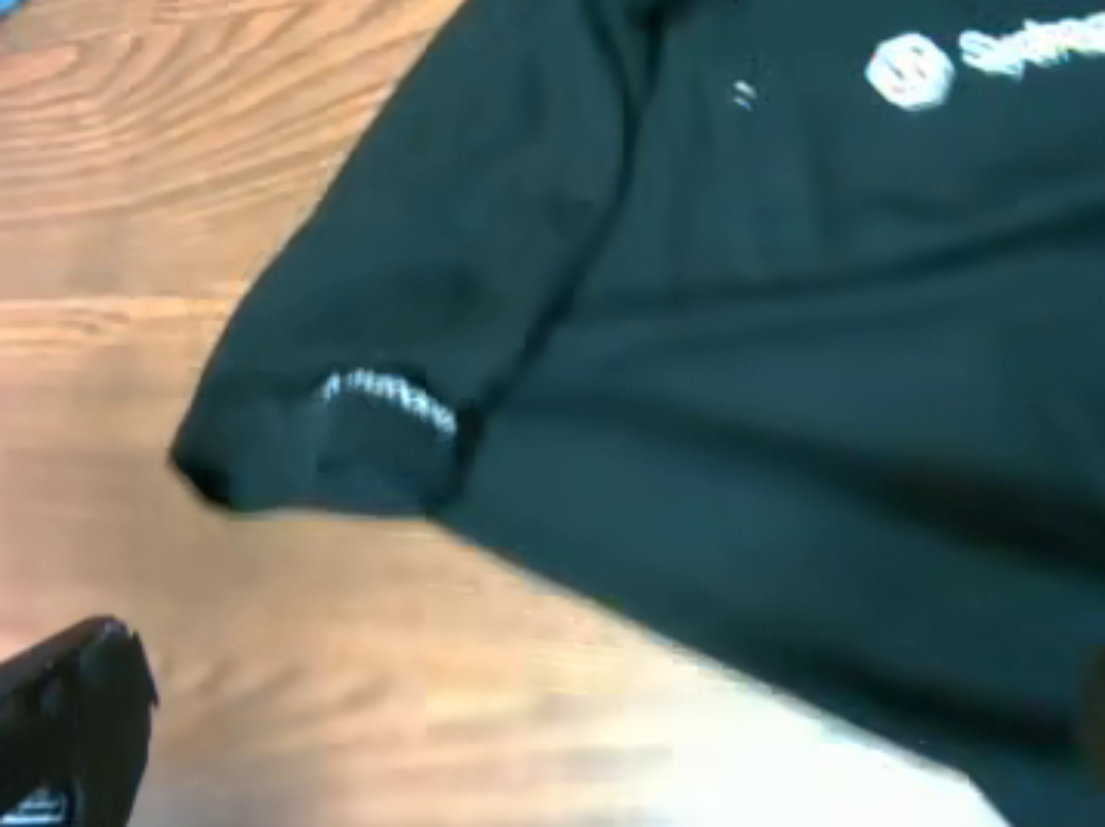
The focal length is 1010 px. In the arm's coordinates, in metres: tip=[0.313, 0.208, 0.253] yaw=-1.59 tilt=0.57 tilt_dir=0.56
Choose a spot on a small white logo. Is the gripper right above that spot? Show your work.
Small white logo: at (1023, 50)
Spot straight below the gripper: (871, 440)
Offset right in the image ≈ 0.049 m
Offset up in the image ≈ 0.129 m
Image right, in the arm's axes = (cos(yaw), sin(yaw)) = (cos(-1.59), sin(-1.59)) = (-0.019, -1.000)
Image up, in the arm's axes = (-sin(yaw), cos(yaw)) = (1.000, -0.019)
Move = offset right × image right + offset up × image up = 0.049 × (-0.019, -1.000) + 0.129 × (1.000, -0.019) = (0.128, -0.051) m
Target = tip + move = (0.313, 0.208) + (0.128, -0.051) = (0.441, 0.157) m
Length of the move = √(0.128² + (-0.051)²) = 0.138 m
Lined up (within 0.02 m)? 0.138 ≥ 0.02, so no
